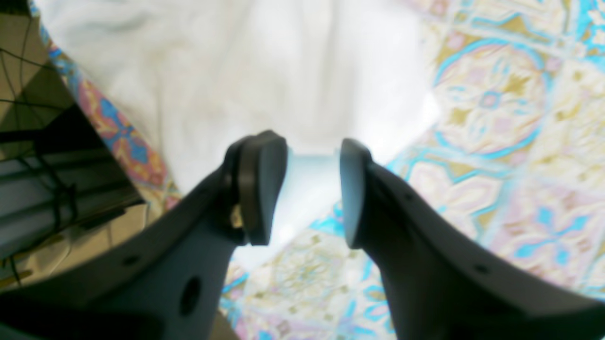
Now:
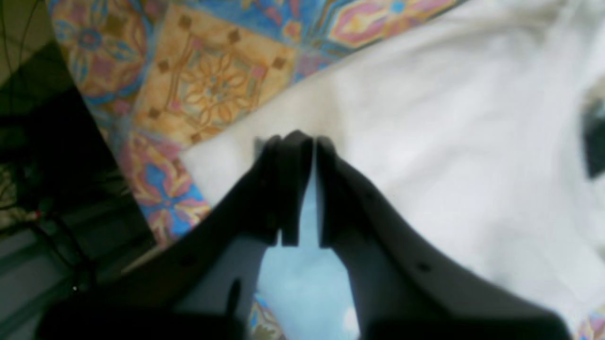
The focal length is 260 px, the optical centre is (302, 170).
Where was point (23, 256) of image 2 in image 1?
[3, 181]
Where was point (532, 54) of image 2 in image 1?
out of view
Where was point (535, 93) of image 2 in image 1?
out of view
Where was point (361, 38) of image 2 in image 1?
out of view
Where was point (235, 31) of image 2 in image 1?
out of view
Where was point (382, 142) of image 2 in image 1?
[285, 39]
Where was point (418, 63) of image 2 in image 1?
out of view
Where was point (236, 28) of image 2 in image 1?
out of view
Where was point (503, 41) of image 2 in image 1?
out of view
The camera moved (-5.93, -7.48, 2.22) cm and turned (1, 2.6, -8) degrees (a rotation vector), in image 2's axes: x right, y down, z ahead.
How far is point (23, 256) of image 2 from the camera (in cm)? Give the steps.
Match in image 1: (3, 181)
Lens distortion: too large to triangulate
Depth: about 15.9 cm
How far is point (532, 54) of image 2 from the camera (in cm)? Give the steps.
Match in image 1: out of view, so can't triangulate
Depth: about 15.5 cm
